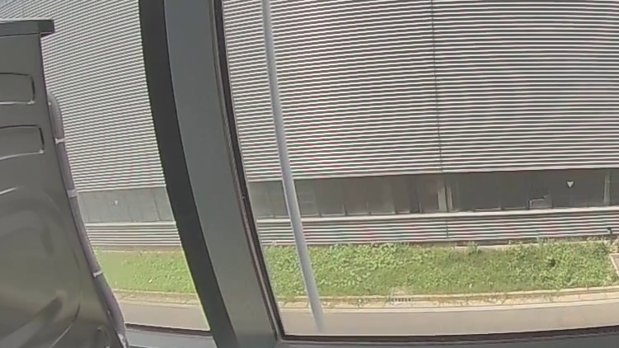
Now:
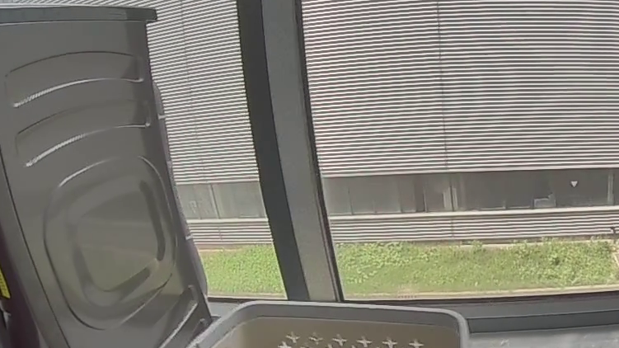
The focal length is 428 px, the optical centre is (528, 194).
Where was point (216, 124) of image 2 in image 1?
[140, 141]
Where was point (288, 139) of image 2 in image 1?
[204, 160]
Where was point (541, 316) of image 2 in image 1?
out of view
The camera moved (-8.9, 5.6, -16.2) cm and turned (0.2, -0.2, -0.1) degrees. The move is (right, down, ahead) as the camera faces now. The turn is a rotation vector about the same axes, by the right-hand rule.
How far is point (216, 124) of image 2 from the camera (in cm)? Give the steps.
In image 1: (140, 141)
Lens distortion: too large to triangulate
Estimated depth ≈ 92.6 cm
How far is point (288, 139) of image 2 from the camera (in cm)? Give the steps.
In image 1: (204, 160)
Lens distortion: too large to triangulate
Estimated depth ≈ 85.8 cm
